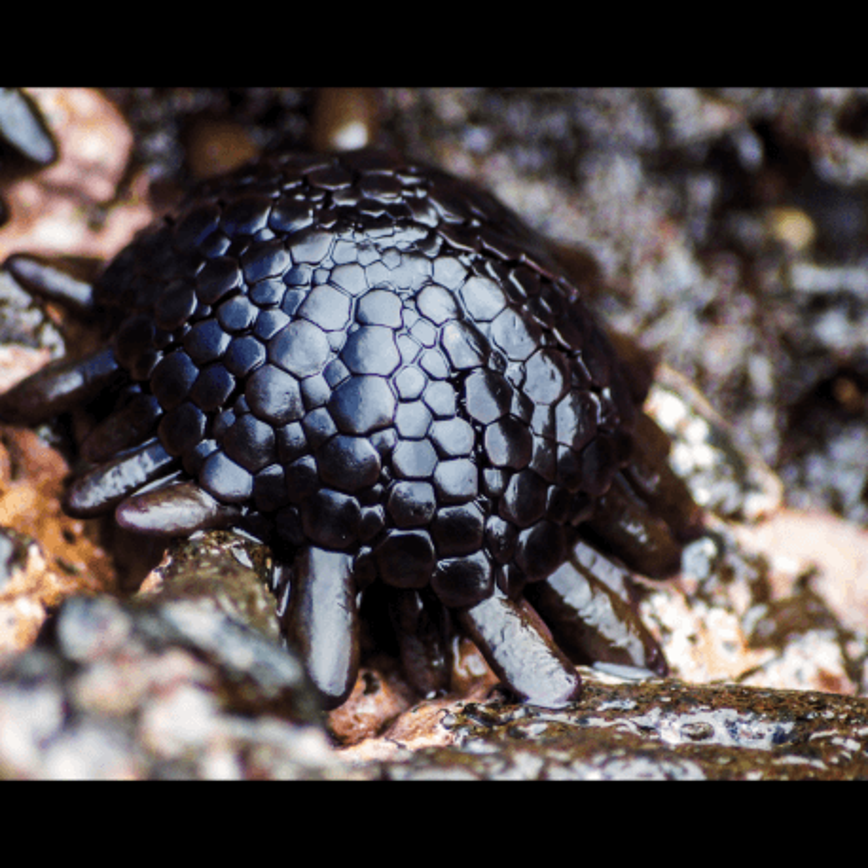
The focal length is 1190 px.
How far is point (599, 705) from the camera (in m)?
0.098
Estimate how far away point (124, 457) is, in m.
0.102
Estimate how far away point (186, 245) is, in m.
0.108
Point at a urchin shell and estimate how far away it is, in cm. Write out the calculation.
Pixel: (374, 368)
Opposite edges: (135, 243), (601, 493)
Size in the image = sqrt((601 - 135)^2 + (493 - 243)^2) = 529 px
Physical size ≈ 4.5 cm
Distance = focal length * physical size / size in the image = 1190 * 4.5 / 529 = 10.1 cm
